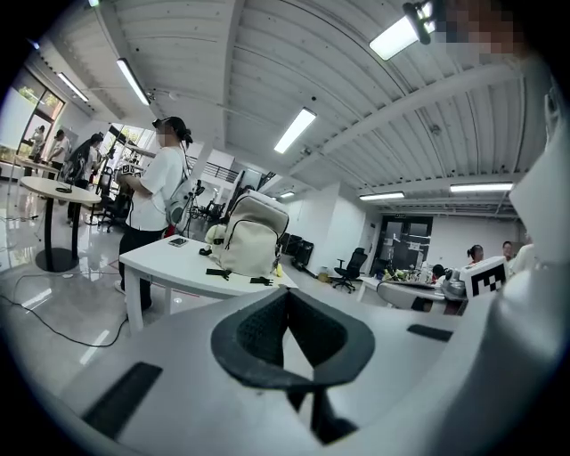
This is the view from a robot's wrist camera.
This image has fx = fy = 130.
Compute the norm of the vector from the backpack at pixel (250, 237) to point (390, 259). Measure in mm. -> Approximately 1497 mm.
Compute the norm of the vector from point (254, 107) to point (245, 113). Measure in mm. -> Approximately 207 mm.
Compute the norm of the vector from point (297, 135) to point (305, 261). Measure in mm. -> Approximately 3138 mm.
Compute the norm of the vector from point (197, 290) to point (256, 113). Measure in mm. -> Approximately 2827 mm.
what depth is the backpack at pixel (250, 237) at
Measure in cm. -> Approximately 64.9 cm.
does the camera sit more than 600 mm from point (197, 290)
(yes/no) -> No.
